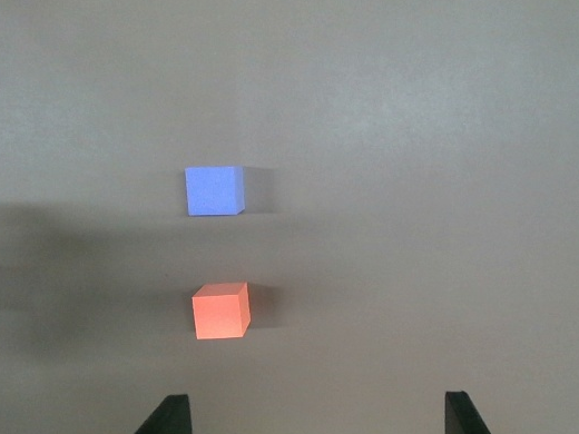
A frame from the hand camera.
Using the camera on the wrist, should the hand be nudged up or down to point right at the blue block near <214, 188>?
(1) up
(2) down
Answer: (1) up
Sideways distance, fingertips to the orange block near <222, 305>?
(1) left by 150 mm
(2) right by 150 mm
Answer: (1) left by 150 mm
Does the blue block near <214, 188> appear on the right-hand side relative to the gripper?
(1) Yes
(2) No
Answer: (2) No
